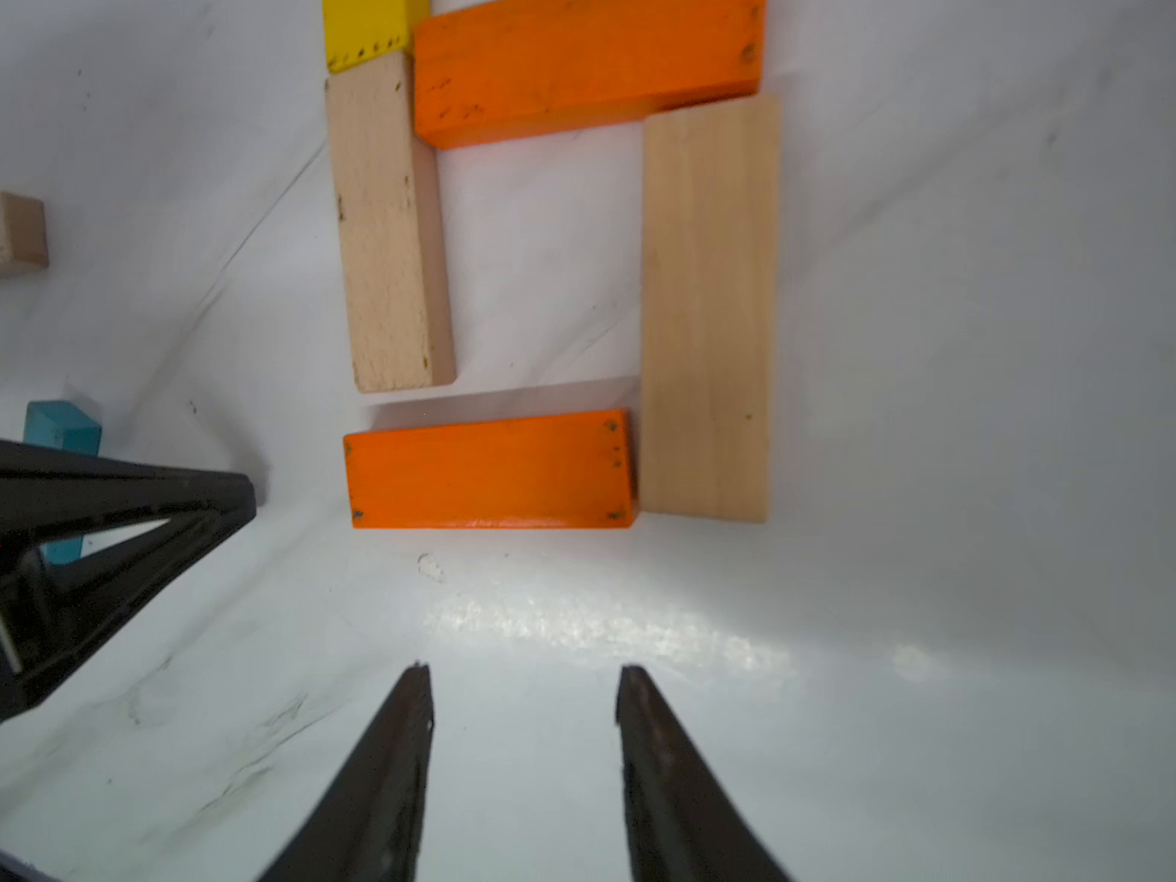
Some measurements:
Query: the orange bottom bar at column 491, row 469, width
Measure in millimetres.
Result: 29 millimeters.
